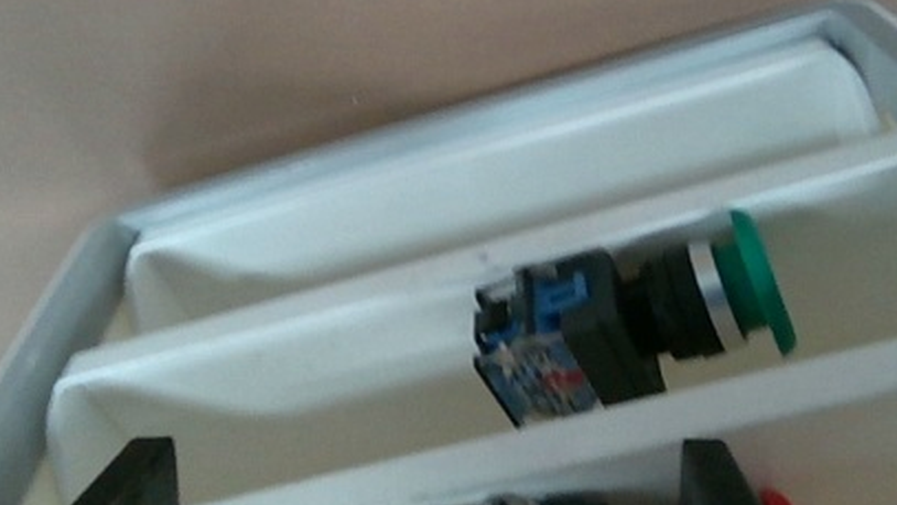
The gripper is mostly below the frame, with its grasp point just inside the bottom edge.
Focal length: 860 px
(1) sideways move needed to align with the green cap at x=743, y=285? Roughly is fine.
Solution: Right by 73 mm
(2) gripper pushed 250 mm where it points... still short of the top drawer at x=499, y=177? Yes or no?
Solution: No
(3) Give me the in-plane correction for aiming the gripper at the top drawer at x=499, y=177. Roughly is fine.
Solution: Right by 16 mm and up by 47 mm
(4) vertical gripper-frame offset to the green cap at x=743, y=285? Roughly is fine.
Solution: Up by 30 mm
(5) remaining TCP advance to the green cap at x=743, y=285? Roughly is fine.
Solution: 44 mm
